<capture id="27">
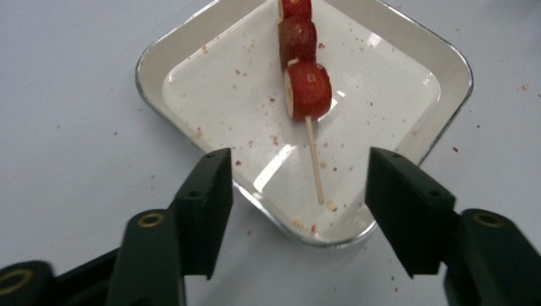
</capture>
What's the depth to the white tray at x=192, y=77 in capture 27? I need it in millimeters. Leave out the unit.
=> 167
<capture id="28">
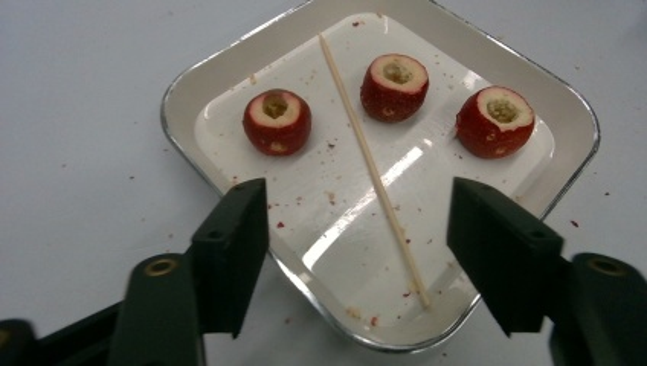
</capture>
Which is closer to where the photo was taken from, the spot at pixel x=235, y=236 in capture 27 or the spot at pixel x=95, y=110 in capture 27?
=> spot at pixel x=235, y=236 in capture 27
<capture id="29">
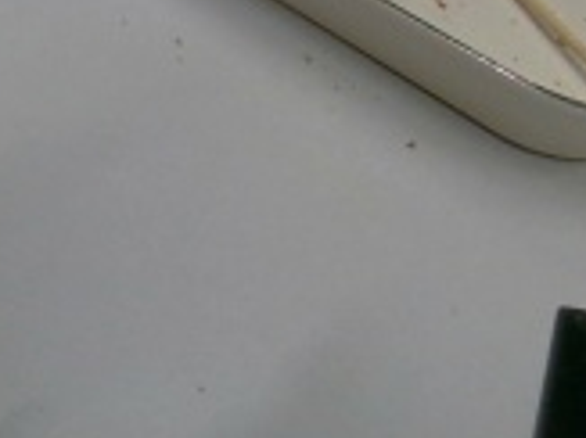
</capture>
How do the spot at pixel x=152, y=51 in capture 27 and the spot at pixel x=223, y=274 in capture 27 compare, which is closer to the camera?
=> spot at pixel x=223, y=274 in capture 27
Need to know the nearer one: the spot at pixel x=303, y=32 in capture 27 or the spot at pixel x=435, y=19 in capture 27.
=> spot at pixel x=303, y=32 in capture 27
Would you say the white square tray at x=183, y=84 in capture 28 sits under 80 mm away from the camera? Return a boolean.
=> false
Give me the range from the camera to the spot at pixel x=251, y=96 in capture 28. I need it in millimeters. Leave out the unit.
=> 164
